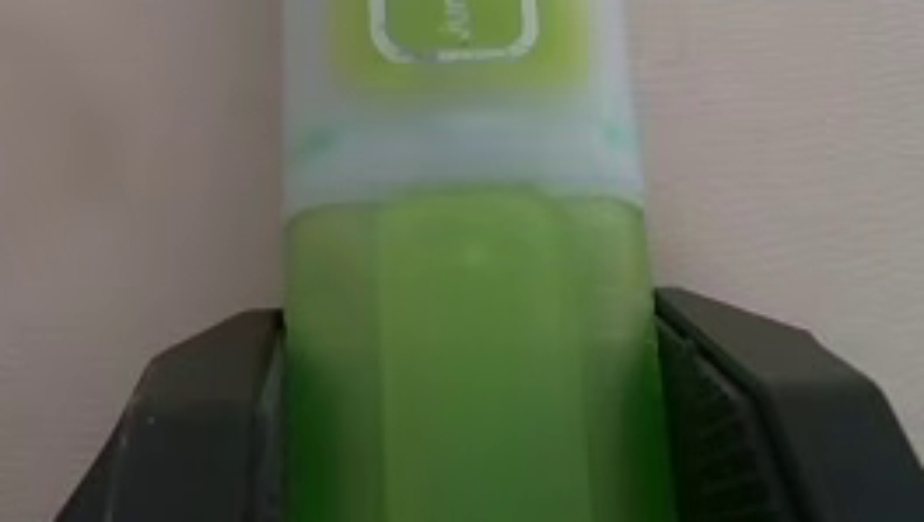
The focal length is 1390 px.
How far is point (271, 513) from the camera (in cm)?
7.2
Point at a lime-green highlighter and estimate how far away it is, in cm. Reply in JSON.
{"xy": [477, 432], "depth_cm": 8.3}
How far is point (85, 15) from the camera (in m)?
0.111
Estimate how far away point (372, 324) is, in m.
0.086
